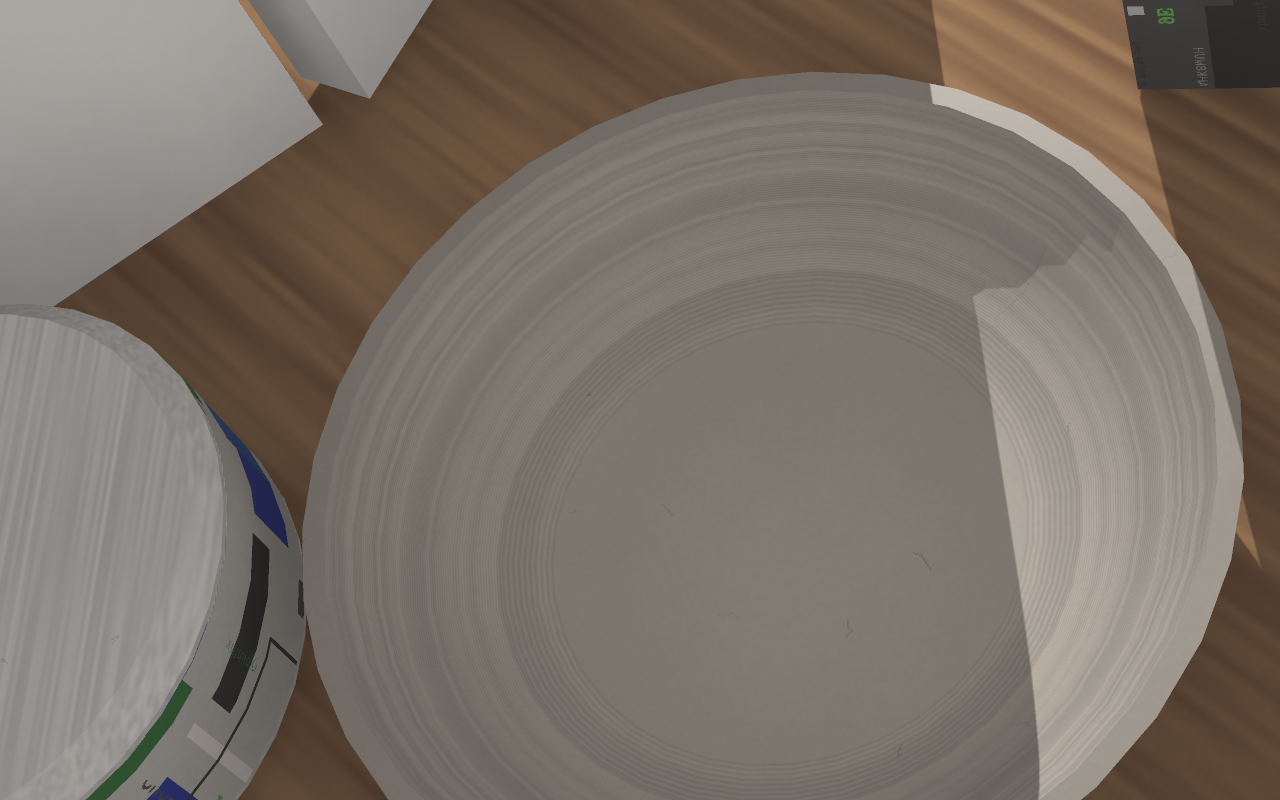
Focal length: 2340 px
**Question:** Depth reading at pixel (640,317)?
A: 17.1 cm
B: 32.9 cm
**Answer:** B

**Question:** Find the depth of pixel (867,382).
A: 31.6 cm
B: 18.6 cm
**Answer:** A

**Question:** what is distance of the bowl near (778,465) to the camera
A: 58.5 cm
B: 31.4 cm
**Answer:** B

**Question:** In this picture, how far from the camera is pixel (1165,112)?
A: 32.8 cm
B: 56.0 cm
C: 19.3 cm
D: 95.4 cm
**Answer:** A

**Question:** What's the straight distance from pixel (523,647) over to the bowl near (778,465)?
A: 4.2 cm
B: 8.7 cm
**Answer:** A

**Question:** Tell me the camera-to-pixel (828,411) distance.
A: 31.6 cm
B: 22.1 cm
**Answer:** A

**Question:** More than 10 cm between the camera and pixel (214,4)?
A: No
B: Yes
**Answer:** B

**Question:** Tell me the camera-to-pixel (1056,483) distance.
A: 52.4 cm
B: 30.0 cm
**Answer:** B

